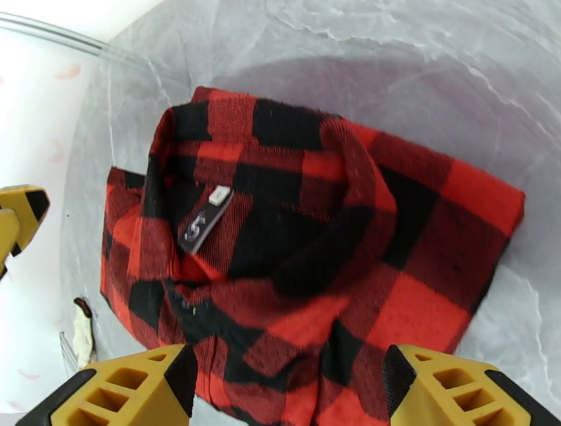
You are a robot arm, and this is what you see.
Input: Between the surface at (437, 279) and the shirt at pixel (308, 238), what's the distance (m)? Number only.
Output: 0.061
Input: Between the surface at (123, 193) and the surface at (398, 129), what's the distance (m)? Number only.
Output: 0.201
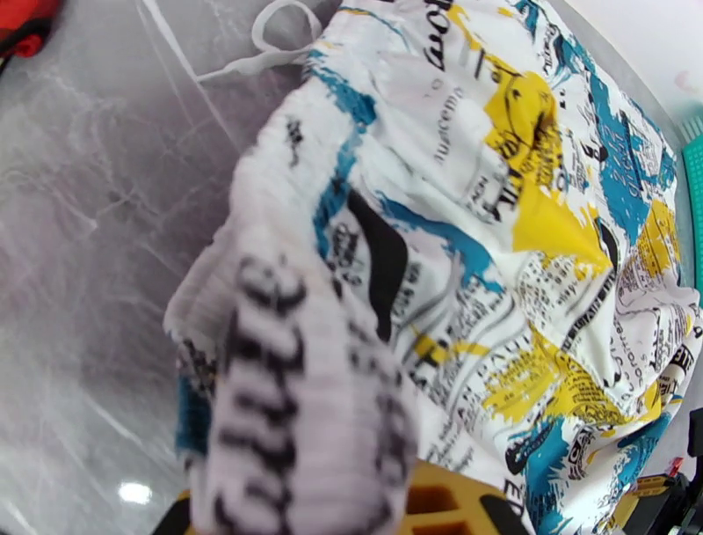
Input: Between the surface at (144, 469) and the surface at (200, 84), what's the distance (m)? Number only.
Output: 0.162
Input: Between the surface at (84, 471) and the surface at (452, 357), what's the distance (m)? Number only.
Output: 0.160
